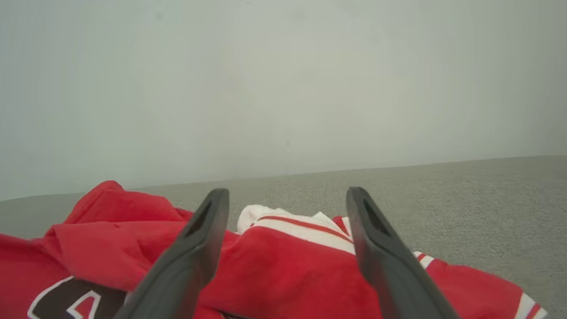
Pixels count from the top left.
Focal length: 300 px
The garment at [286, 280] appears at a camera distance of 142mm.
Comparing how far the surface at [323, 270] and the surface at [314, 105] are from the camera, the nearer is the surface at [323, 270].
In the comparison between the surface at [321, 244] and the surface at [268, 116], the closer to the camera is the surface at [321, 244].
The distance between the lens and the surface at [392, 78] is 464mm.
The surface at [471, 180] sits 323mm from the camera.
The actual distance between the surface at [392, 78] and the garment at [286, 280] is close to 409mm.
